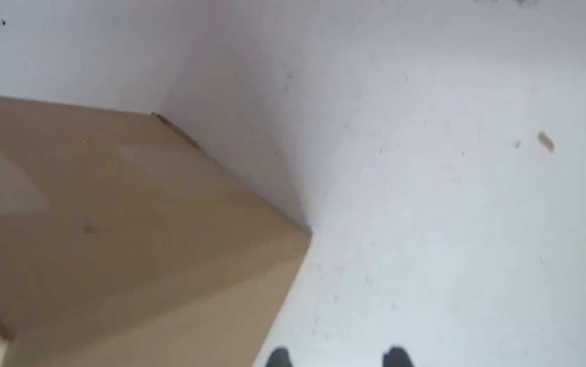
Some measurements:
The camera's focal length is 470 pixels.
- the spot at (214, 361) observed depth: 9.1 inches
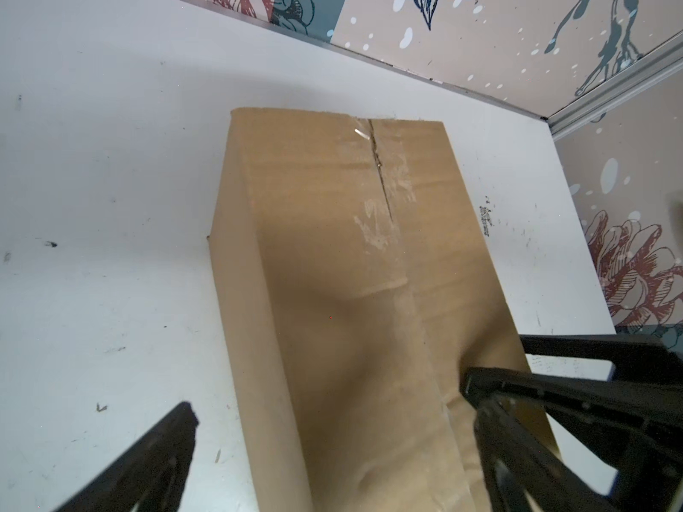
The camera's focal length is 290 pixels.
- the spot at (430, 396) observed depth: 5.2 inches
